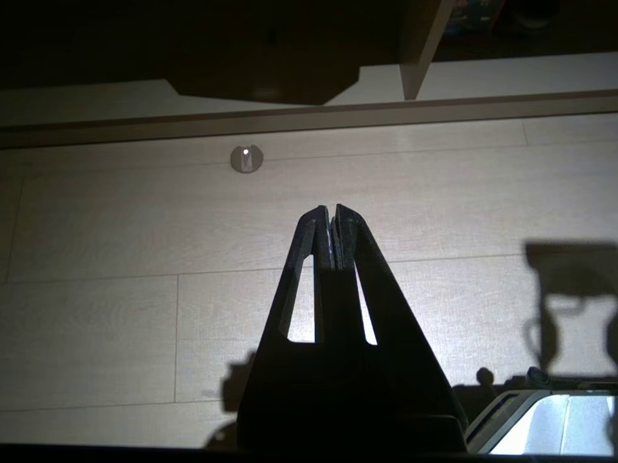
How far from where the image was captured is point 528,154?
0.743 metres

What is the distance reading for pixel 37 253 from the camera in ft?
2.284

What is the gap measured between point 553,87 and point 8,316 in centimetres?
96.9

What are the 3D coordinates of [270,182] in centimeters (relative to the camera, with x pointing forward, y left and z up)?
(73.0, 6.7, 8.5)

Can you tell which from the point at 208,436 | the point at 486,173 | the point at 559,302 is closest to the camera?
the point at 208,436

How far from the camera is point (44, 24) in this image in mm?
726

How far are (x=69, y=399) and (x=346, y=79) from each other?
2.218 ft

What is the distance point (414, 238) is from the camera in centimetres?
70.2

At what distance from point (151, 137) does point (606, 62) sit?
2.550ft

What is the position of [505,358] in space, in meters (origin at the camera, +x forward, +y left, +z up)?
(0.650, -0.302, -0.195)

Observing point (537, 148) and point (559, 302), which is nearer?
point (559, 302)

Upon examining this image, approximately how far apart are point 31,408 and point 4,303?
179 millimetres

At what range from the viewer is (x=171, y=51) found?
71.4 centimetres

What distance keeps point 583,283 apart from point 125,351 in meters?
0.737

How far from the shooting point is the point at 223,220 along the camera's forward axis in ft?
2.332

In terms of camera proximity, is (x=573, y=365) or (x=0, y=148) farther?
(x=0, y=148)

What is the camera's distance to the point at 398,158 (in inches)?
29.21

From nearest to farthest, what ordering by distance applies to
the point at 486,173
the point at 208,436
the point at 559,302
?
1. the point at 208,436
2. the point at 559,302
3. the point at 486,173

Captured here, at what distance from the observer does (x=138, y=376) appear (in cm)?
64.0

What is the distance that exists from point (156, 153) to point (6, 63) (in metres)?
0.295

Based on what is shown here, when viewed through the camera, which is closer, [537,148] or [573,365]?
[573,365]

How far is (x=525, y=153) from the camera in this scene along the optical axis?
2.439ft

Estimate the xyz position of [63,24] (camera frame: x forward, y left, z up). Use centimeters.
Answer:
(72.6, 43.5, 36.7)
